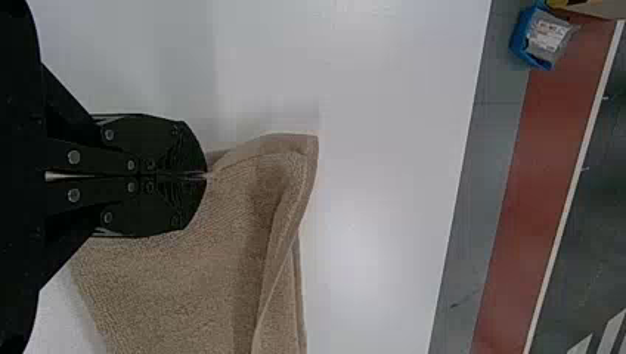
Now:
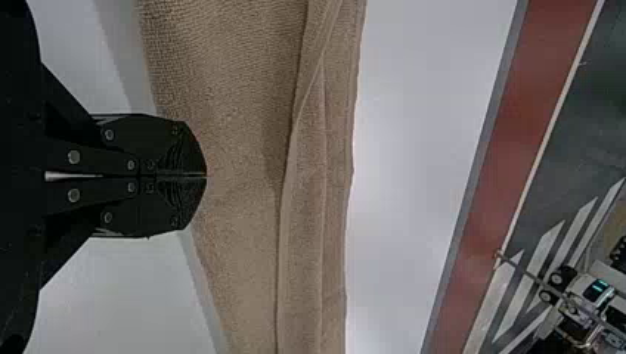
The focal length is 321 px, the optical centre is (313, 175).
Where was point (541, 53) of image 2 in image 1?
[541, 157]
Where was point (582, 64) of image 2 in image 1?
[584, 169]
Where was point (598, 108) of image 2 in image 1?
[610, 212]
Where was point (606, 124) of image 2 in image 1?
[622, 229]
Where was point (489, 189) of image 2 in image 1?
[499, 292]
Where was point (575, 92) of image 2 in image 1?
[582, 195]
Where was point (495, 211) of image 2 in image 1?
[508, 318]
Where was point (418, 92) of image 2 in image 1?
[359, 232]
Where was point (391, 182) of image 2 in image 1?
[333, 327]
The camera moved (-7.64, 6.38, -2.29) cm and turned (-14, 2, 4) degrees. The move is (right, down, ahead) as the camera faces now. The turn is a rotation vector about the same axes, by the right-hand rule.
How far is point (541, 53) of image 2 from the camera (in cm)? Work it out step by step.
Match in image 1: (541, 157)
Lens distortion: small
Corrected for the turn = (541, 157) rotated by (14, -2, -4) degrees = (531, 61)
Disparity in x = 531 - 541 = -10 px
Pixels from centre = 531 - 313 = 218 px
Depth = (focal length · move right - pixels from centre · move ahead) / disparity = (321 · (-7.64) - 218 · (-2.29)) / (-10) = (-2452.44 - (-499.22)) / (-10) = -1953.22 / (-10) = 195.3 cm
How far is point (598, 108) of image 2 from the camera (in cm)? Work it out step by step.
Match in image 1: (610, 212)
Lens distortion: small
Corrected for the turn = (610, 212) rotated by (14, -2, -4) degrees = (592, 113)
Disparity in x = 592 - 598 = -6 px, too small to triangulate
Estimated depth ≈ 298.7 cm
